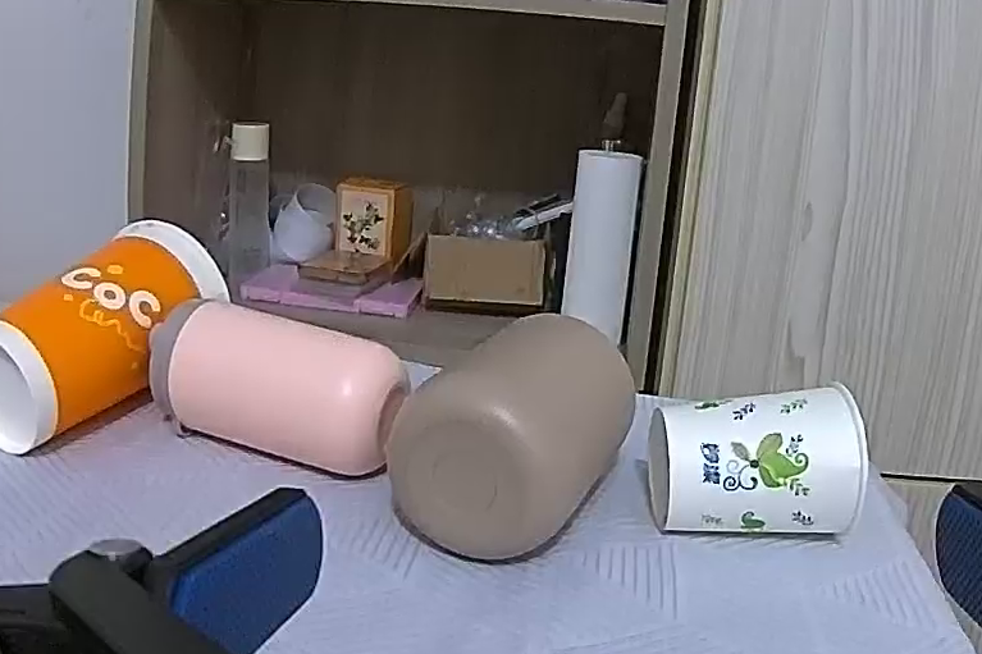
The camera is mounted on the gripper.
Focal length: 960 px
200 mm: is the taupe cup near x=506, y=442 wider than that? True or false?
False
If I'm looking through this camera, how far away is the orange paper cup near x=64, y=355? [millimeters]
382 mm
